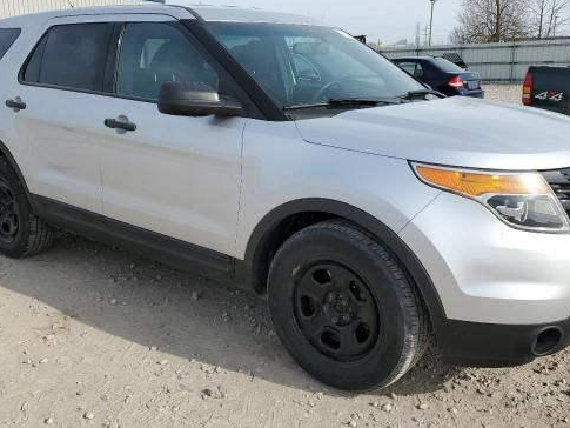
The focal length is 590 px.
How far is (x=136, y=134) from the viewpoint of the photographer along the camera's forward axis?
135 inches

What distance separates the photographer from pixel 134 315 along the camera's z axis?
377 cm

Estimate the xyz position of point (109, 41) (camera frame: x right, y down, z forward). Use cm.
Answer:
(-112, -110, 376)

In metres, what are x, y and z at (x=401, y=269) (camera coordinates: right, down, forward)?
(0.50, 0.24, 2.58)

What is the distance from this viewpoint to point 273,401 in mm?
2862

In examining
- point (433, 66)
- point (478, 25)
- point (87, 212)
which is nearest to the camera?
point (87, 212)

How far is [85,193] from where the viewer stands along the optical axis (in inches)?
152

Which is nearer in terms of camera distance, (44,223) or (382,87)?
(382,87)

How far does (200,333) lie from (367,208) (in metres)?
1.49

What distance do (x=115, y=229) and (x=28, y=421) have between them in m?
1.34

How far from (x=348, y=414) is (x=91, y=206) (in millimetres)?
2146

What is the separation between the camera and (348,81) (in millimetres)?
3460

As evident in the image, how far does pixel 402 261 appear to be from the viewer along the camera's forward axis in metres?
2.55

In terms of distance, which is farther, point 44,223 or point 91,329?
point 44,223

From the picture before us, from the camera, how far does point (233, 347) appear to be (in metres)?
3.39

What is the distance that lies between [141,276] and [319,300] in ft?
6.26

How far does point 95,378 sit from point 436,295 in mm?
1773

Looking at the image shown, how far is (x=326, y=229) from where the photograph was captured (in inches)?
108

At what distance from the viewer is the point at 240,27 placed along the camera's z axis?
344 cm

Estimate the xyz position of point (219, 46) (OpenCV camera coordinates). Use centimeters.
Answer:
(-36, -90, 319)

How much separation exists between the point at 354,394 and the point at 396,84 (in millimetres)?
1876

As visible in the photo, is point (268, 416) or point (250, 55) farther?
point (250, 55)

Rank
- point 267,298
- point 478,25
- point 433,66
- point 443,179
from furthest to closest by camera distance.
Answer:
point 478,25 → point 433,66 → point 267,298 → point 443,179
